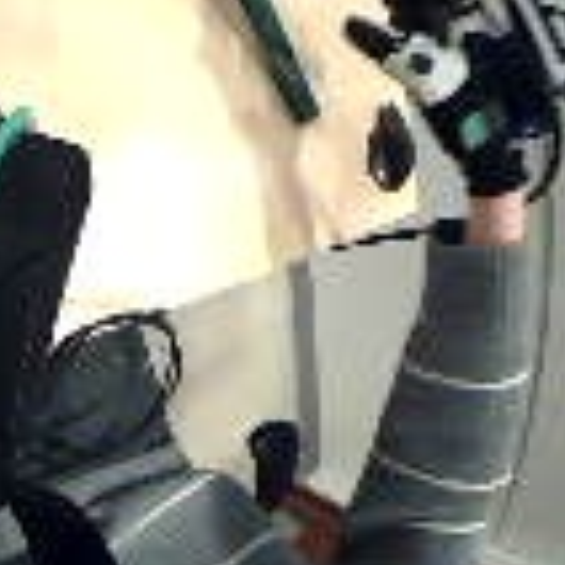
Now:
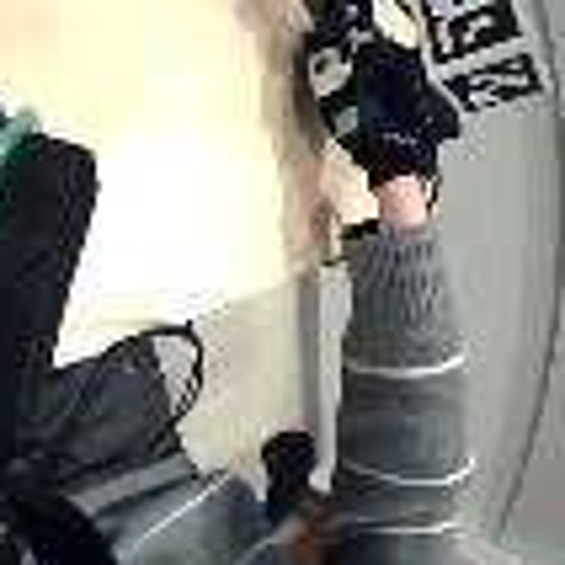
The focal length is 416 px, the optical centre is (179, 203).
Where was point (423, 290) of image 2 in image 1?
moved
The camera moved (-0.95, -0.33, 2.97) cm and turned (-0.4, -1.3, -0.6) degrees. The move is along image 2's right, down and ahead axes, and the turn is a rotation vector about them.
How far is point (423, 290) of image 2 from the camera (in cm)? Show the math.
Same point in image 1: it moved, so can't triangulate
Depth: about 33.5 cm
